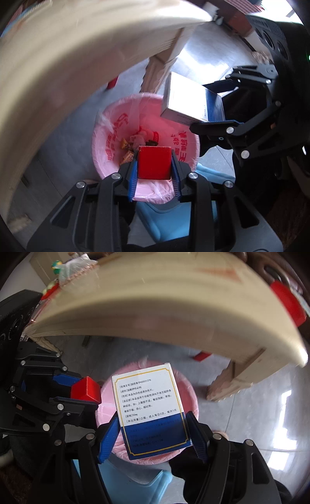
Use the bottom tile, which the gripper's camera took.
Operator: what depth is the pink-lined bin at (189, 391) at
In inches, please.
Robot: Looks like 10.5 in.
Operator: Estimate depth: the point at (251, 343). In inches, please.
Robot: Close to 4.6 in.
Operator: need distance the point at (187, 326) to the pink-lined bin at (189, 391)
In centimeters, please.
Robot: Roughly 16.4 cm.
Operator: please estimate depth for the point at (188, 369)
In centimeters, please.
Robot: About 56.8 cm from the camera.
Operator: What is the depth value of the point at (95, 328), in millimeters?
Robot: It's roughly 215 mm from the lens.
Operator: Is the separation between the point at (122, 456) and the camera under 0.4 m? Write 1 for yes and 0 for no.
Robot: 1
